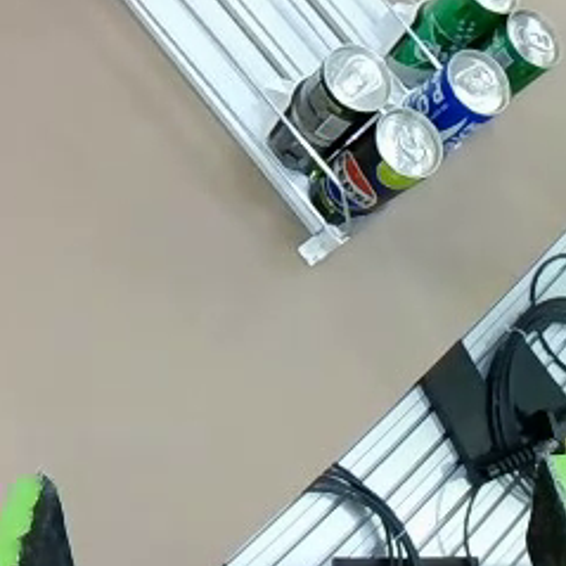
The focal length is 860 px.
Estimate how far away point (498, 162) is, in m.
0.753
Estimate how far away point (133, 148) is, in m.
0.637
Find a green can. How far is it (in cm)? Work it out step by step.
Position in the image: (524, 46)
Endpoints: (505, 26), (541, 73)
Size in the image = √((541 - 505)² + (73 - 26)²) = 59 px
Actual size ≈ 4.4 cm
Depth = focal length · actual size / size in the image = 860 · 4.4 / 59 = 64.1 cm
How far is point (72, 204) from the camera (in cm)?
60.8
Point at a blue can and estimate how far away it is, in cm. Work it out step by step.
Position in the image: (467, 93)
Endpoints: (432, 121), (497, 66)
Size in the image = √((497 - 432)² + (121 - 66)²) = 85 px
Actual size ≈ 6.2 cm
Depth = focal length · actual size / size in the image = 860 · 6.2 / 85 = 62.7 cm
